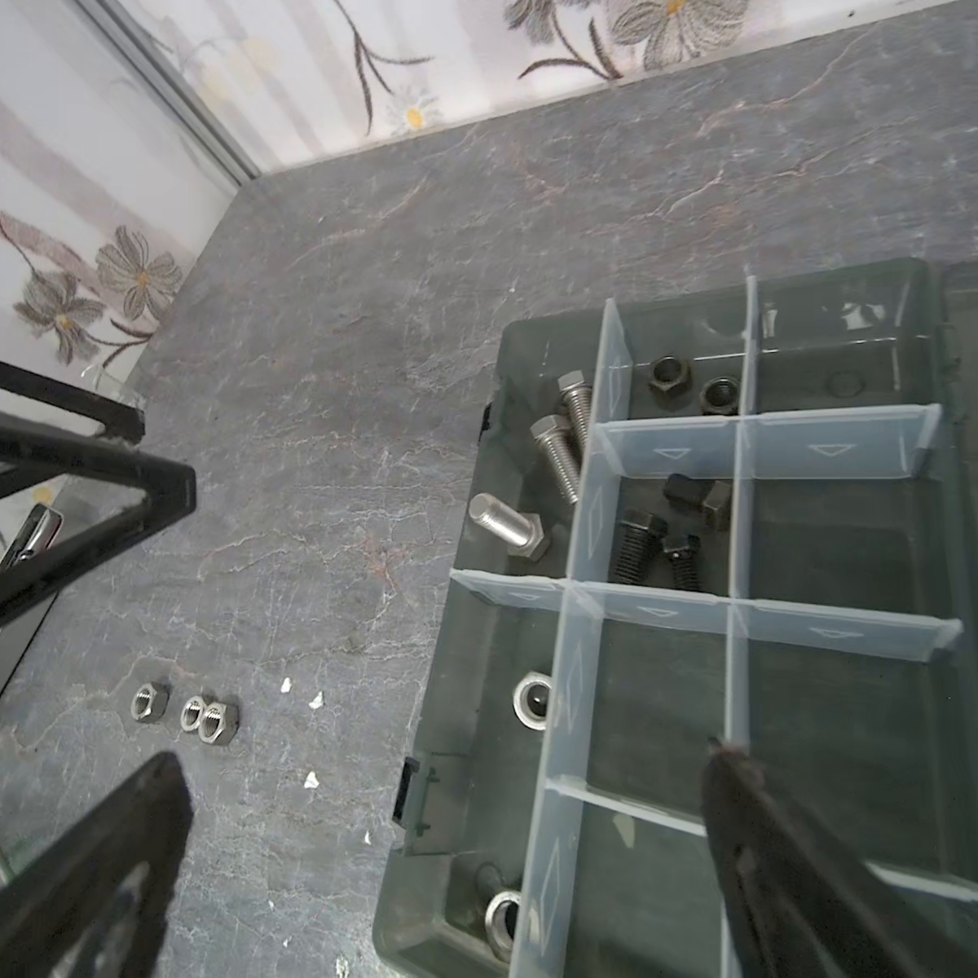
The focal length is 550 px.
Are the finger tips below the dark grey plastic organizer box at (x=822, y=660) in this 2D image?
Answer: Yes.
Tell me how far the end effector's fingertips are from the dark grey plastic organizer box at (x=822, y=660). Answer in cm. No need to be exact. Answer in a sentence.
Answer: The separation between the fingertips and the dark grey plastic organizer box at (x=822, y=660) measures 21 centimeters.
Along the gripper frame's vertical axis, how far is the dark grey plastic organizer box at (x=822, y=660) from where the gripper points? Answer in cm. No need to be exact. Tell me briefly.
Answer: You'd move 8 centimeters down.
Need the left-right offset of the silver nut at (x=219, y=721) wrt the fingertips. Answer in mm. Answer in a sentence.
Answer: The lateral move that lines the hand up with the silver nut at (x=219, y=721) is 143 millimeters left.
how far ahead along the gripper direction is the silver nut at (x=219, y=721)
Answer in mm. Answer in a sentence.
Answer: Along the tool axis, the silver nut at (x=219, y=721) sits beyond the tool tip by 192 millimeters.
